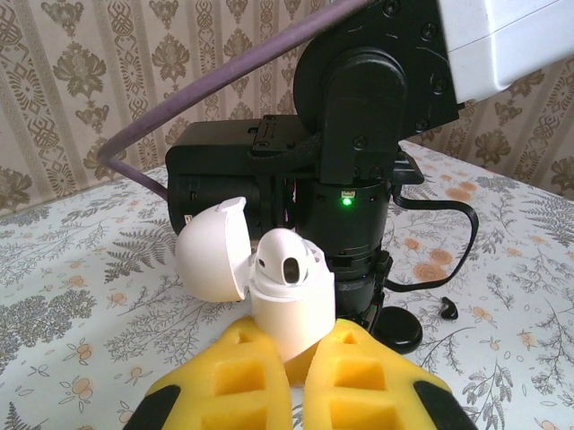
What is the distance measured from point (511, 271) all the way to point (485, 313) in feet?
0.305

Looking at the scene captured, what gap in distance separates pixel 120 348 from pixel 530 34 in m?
0.366

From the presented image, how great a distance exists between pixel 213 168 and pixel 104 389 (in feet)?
0.744

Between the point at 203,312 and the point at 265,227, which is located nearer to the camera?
the point at 265,227

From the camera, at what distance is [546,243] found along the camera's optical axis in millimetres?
481

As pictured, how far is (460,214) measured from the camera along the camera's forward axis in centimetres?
52.7

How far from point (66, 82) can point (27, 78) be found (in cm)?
4.5

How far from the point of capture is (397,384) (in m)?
0.061

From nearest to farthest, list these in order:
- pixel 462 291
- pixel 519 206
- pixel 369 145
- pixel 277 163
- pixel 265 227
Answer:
pixel 369 145
pixel 277 163
pixel 265 227
pixel 462 291
pixel 519 206

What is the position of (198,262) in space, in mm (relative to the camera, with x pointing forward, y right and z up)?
(75, -20, -10)

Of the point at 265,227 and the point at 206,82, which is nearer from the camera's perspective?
the point at 206,82

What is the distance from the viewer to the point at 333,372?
0.221 ft

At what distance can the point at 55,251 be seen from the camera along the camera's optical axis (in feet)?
1.367

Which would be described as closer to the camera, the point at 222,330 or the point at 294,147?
the point at 294,147

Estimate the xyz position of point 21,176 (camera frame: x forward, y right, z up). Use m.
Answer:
(0.490, -0.382, 0.056)

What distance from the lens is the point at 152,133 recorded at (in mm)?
607

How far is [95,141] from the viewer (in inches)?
21.40

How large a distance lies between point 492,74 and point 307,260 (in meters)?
0.123

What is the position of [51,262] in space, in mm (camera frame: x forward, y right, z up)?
(402, -277, -54)

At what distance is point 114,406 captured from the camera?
0.277 m

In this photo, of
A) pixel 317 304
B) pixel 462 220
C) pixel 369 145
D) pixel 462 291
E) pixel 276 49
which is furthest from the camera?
pixel 462 220

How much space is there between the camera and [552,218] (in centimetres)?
53.2

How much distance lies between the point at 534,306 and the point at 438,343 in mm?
137
